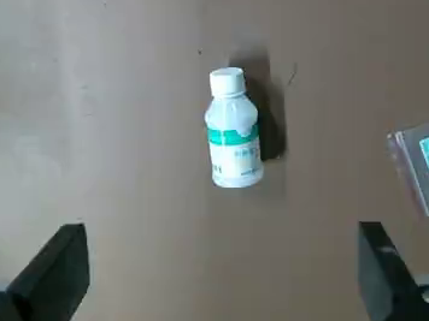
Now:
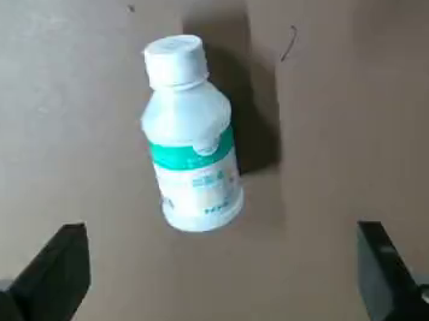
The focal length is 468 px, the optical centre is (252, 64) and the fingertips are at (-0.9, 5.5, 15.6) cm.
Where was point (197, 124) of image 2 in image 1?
[239, 117]
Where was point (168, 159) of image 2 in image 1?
[219, 138]
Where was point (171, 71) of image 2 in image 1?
[226, 85]
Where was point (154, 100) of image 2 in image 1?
[214, 103]
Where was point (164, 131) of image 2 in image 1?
[218, 121]
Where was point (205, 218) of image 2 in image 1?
[240, 178]
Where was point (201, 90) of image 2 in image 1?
[242, 98]
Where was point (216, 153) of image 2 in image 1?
[250, 136]
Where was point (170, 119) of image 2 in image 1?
[223, 114]
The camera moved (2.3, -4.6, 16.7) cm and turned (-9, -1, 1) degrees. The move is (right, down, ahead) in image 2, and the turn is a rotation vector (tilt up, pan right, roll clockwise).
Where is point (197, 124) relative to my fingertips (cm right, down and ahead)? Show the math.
In image 1: (239, 117)
Lens distortion: small
Corrected for the turn = (239, 117) rotated by (9, 1, -1) degrees = (248, 43)
Shift in y = 43 - 124 = -81 px
Pixels from centre = 43 - 64 = -21 px
Depth = (focal length * move down - pixels from centre * move ahead) / shift = (468 * (-4.6) - (-21) * 16.7) / (-81) = (-2152.8 - (-350.7)) / (-81) = -1802.1 / (-81) = 22.2 cm
Right of the camera = (x - centre x) * depth / focal length = (197 - 252) * 22.2 / 468 = -2.6 cm
Down from the camera = (y - centre y) * depth / focal length = (124 - 64) * 22.2 / 468 = 2.8 cm
Offset = (right, down, depth) - fingertips = (-2.6, 2.8, 22.2) - (-0.9, 5.5, 15.6) = (-1.7, -2.7, 6.6) cm
If I closed now, would that point be between the fingertips? no
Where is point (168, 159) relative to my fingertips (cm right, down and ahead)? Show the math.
In image 1: (219, 138)
Lens distortion: small
Corrected for the turn = (219, 138) rotated by (9, 1, -1) degrees = (228, 64)
Shift in y = 64 - 159 = -95 px
Pixels from centre = 64 - 64 = 0 px
Depth = (focal length * move down - pixels from centre * move ahead) / shift = (468 * (-4.6) - 0 * 16.7) / (-95) = (-2152.8 - 0) / (-95) = -2152.8 / (-95) = 22.7 cm
Right of the camera = (x - centre x) * depth / focal length = (168 - 252) * 22.7 / 468 = -4.1 cm
Down from the camera = (y - centre y) * depth / focal length = (159 - 64) * 22.7 / 468 = 4.6 cm
Offset = (right, down, depth) - fingertips = (-4.1, 4.6, 22.7) - (-0.9, 5.5, 15.6) = (-3.2, -0.9, 7.1) cm
If I closed now, would that point be between the fingertips? no
